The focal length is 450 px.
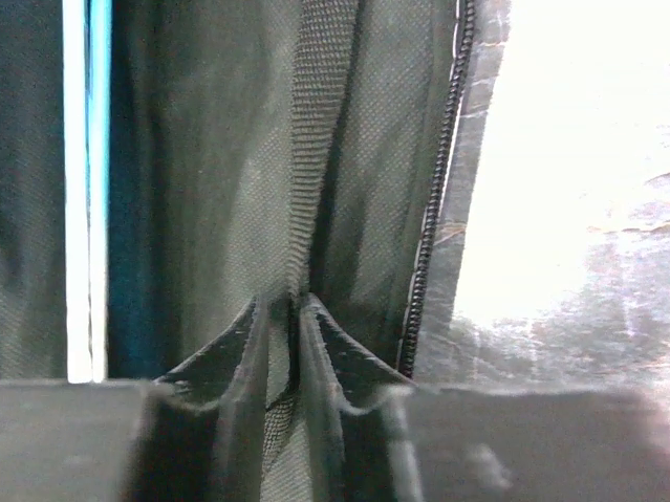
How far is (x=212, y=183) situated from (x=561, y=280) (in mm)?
103

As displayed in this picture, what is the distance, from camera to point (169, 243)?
15.5 cm

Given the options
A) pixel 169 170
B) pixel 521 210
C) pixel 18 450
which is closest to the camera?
pixel 18 450

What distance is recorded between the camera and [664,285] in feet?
0.34

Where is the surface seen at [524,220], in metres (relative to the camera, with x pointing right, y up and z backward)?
(0.047, 0.008, -0.117)

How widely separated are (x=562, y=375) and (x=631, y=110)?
0.06m

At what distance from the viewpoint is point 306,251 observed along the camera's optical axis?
12.6cm

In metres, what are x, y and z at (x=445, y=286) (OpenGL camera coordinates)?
(0.030, -0.010, -0.127)

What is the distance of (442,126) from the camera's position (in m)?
0.12

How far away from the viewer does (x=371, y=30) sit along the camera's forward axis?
0.12 meters

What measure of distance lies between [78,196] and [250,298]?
0.194ft

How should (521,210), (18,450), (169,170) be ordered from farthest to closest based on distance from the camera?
(169,170)
(521,210)
(18,450)

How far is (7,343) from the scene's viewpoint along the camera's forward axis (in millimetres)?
127

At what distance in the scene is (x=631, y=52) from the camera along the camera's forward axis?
4.19 inches

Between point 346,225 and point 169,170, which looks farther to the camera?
point 169,170

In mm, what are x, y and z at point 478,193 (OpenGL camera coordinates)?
(37, 15, -123)

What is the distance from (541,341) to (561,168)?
42 millimetres

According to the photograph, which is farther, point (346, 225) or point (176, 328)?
point (176, 328)

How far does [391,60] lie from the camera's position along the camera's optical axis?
0.12m

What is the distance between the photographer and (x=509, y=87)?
0.394 feet

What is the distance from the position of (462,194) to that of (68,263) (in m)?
0.12

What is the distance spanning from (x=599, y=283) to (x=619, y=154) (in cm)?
2.9
